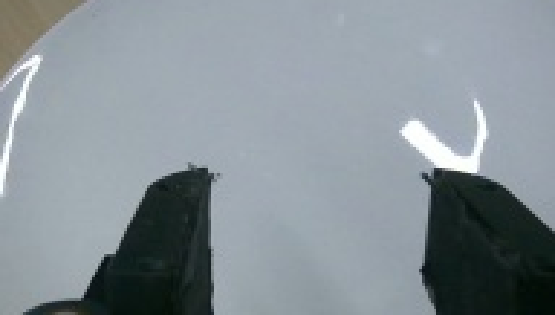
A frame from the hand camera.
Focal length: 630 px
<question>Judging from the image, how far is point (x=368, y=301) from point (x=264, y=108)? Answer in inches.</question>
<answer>3.2 inches</answer>
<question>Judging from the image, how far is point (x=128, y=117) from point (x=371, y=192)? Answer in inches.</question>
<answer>3.7 inches</answer>
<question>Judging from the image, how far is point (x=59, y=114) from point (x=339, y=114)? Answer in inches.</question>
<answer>4.0 inches</answer>
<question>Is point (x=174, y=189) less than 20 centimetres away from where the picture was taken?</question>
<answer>yes</answer>
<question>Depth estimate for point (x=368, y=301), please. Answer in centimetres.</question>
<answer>16.5 centimetres</answer>
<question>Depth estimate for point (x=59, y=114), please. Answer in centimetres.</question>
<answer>22.4 centimetres</answer>
